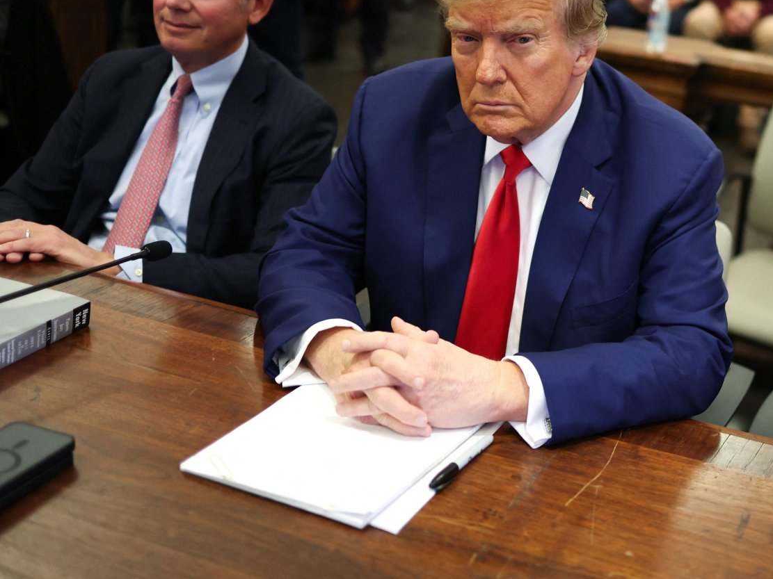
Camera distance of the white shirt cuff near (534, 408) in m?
1.81 m
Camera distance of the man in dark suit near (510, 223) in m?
2.08 m
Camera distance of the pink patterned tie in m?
2.52 m
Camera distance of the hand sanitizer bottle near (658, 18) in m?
4.24 m
